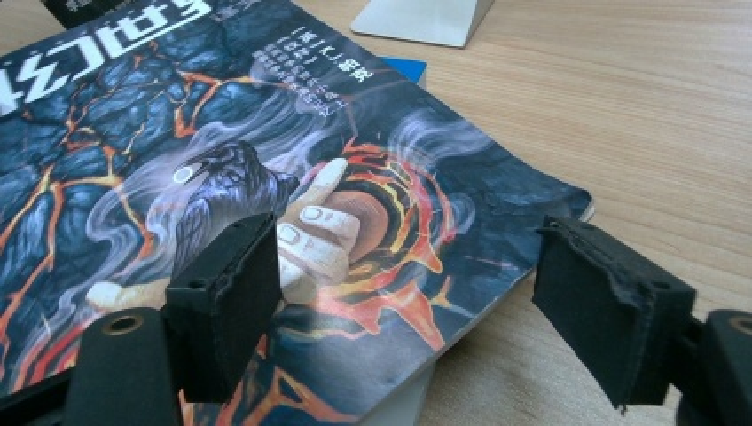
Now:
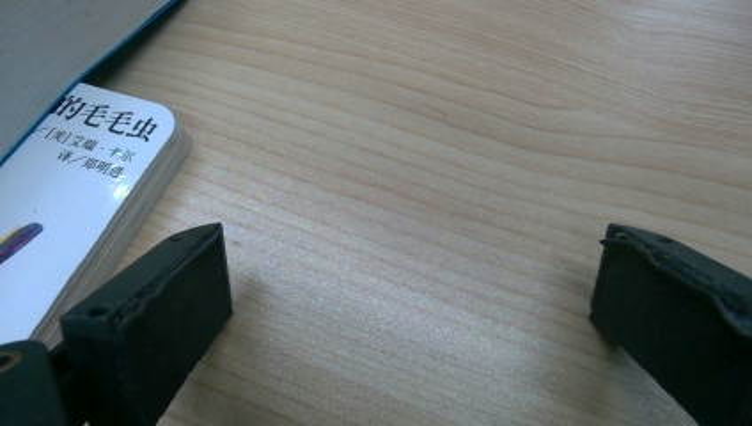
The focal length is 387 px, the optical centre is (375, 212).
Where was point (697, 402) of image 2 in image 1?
on the gripper
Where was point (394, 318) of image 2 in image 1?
out of view
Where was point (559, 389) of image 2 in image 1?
out of view
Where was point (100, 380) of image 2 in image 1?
on the gripper
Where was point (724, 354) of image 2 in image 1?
on the gripper
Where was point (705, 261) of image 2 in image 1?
on the gripper
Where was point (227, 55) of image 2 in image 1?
hidden
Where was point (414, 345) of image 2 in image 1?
out of view
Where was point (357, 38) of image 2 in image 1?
[576, 176]
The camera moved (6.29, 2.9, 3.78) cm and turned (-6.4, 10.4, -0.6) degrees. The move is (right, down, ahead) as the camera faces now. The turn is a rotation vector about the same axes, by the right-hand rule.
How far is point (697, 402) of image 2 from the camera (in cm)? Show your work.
Same point in image 1: it moves with the camera, so can't triangulate
Estimated depth ≈ 6.1 cm
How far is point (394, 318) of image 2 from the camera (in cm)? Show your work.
Same point in image 1: out of view, so can't triangulate
Estimated depth ≈ 9.5 cm
